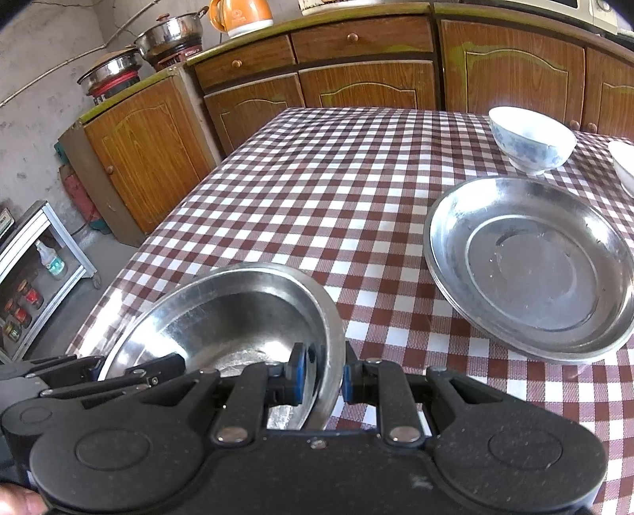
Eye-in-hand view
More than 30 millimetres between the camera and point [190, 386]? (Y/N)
Y.
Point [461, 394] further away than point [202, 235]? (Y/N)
N.
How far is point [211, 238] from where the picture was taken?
328 millimetres.
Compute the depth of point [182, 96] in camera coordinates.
787 millimetres.
